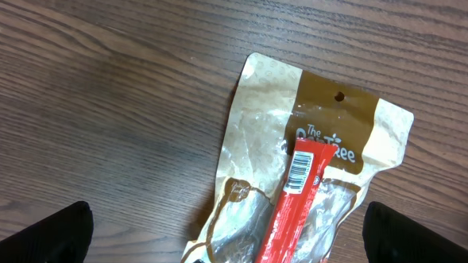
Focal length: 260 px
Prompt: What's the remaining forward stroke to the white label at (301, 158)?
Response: ~8.4 cm

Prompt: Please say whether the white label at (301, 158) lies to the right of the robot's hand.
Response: Yes

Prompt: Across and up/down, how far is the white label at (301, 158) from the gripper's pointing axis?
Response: 5.6 cm to the right and 3.1 cm down

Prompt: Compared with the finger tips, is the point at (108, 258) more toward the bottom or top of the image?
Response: Bottom

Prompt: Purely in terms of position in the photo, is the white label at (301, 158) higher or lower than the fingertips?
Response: Higher

